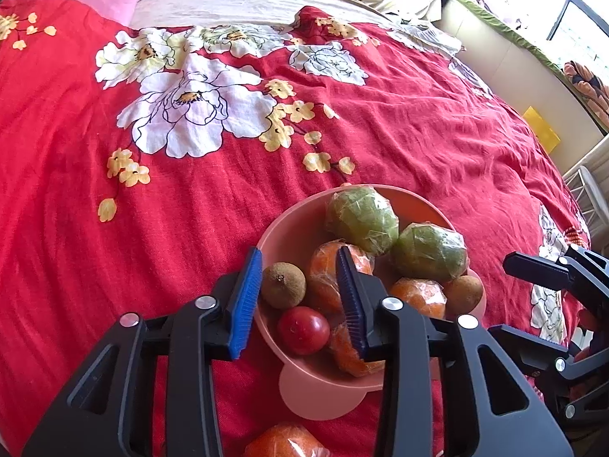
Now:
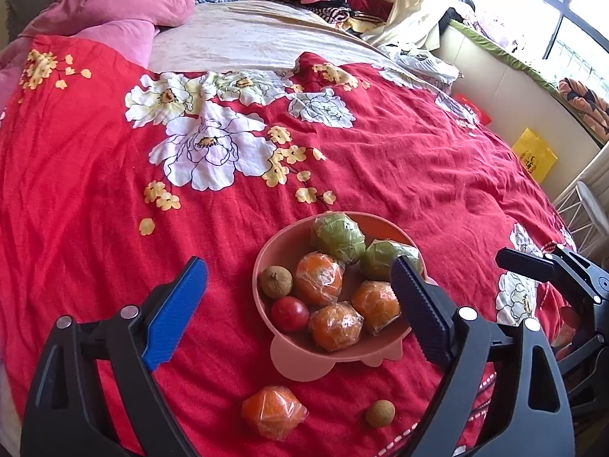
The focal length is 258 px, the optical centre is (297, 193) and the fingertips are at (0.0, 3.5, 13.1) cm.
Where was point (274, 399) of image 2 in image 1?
[289, 450]
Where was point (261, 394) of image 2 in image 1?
[270, 441]
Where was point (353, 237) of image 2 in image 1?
[387, 220]
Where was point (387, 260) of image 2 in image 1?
[430, 251]
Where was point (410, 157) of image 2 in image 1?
[434, 121]
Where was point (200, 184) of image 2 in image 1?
[177, 149]
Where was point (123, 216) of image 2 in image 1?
[80, 197]
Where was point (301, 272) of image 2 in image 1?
[318, 271]
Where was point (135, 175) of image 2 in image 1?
[99, 143]
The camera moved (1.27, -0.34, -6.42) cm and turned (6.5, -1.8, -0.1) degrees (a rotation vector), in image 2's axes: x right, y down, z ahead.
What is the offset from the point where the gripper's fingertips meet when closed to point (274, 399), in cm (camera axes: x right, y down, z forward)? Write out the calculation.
Match in image 1: (289, 450)
Lens distortion: too large to triangulate
Estimated depth ≈ 12.7 cm
Right of the camera ≈ -1.4 cm
Down from the camera ≈ 13.3 cm
Offset = (right, down, depth) - fingertips = (-1.4, 13.3, 12.7) - (0.0, 3.5, 13.1) = (-1.4, 9.8, -0.4) cm
Is that point where the fingertips would close? no
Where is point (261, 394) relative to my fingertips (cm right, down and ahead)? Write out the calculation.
Match in image 1: (270, 441)
Lens distortion: too large to triangulate
Estimated depth ≈ 13.1 cm
Right of the camera ≈ -2.4 cm
Down from the camera ≈ 13.3 cm
Offset = (right, down, depth) - fingertips = (-2.4, 13.3, 13.1) - (0.0, 3.5, 13.1) = (-2.4, 9.8, 0.0) cm
Is that point where the fingertips would close? no
